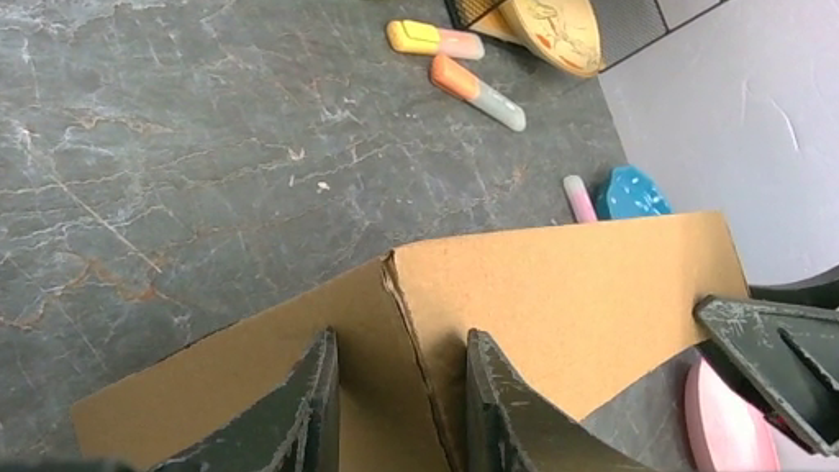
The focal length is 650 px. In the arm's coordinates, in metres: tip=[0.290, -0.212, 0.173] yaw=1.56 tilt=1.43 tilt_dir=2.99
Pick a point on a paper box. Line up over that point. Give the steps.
Paper box: pixel (587, 305)
Where the gripper would land: (408, 347)
Gap right in the image ≈ 0.069 m
Gap up in the image ≈ 0.031 m
Image right, in the arm's axes = (cos(yaw), sin(yaw)) = (cos(1.56), sin(1.56)) = (0.011, 1.000)
Image up, in the arm's axes = (-sin(yaw), cos(yaw)) = (-1.000, 0.011)
Move = gap right · image right + gap up · image up = 0.069 · (0.011, 1.000) + 0.031 · (-1.000, 0.011) = (-0.030, 0.069) m
New position = tip + move = (0.290, -0.212) + (-0.030, 0.069) = (0.260, -0.143) m
Length of the move = √((-0.030)² + 0.069²) = 0.075 m
Lined up already (within 0.02 m)? 0.075 ≥ 0.02, so no
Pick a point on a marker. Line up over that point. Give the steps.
Marker: pixel (451, 76)
Where the gripper would land: (408, 347)
Gap right in the image ≈ 0.183 m
Gap up in the image ≈ 0.318 m
Image right, in the arm's axes = (cos(yaw), sin(yaw)) = (cos(1.56), sin(1.56)) = (0.011, 1.000)
Image up, in the arm's axes = (-sin(yaw), cos(yaw)) = (-1.000, 0.011)
Move = gap right · image right + gap up · image up = 0.183 · (0.011, 1.000) + 0.318 · (-1.000, 0.011) = (-0.316, 0.186) m
New position = tip + move = (0.290, -0.212) + (-0.316, 0.186) = (-0.026, -0.026) m
Length of the move = √((-0.316)² + 0.186²) = 0.367 m
Lined up already (within 0.02 m)? 0.367 ≥ 0.02, so no
